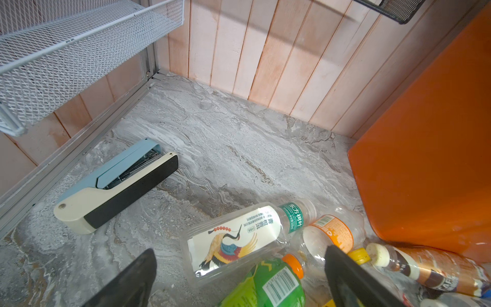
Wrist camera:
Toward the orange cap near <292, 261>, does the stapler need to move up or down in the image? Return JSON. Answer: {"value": "down"}
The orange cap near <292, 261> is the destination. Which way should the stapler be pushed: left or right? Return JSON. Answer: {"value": "right"}
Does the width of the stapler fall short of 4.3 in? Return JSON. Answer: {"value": true}
